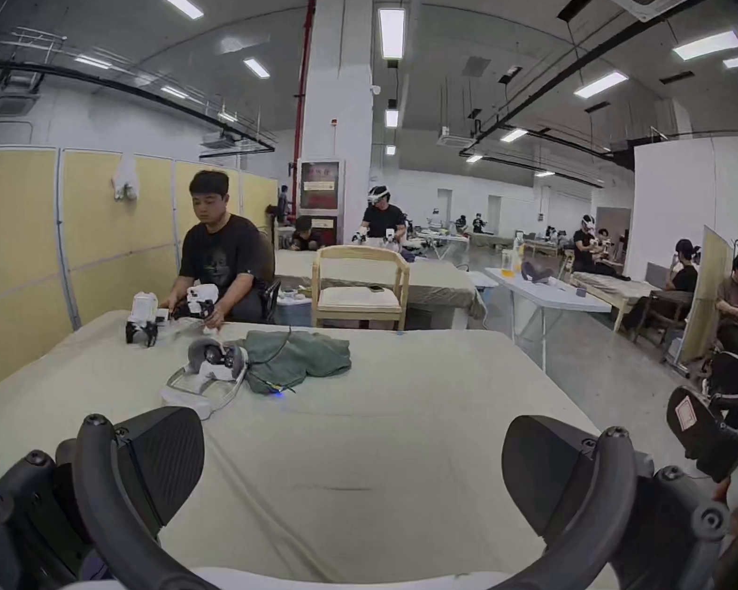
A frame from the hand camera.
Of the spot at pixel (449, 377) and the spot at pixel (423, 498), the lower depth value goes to the spot at pixel (423, 498).
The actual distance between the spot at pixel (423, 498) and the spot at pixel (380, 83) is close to 8.936 metres.
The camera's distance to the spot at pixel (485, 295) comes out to 2.635 metres.
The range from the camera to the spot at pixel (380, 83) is 6.331 metres.
